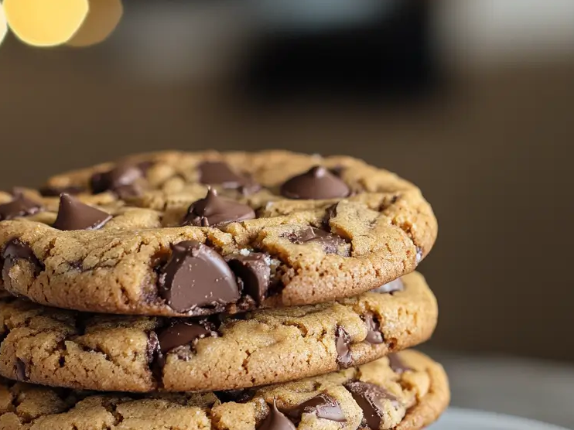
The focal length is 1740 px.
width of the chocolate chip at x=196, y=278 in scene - 1.3 cm
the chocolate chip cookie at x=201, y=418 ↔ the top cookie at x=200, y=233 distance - 3.0 cm
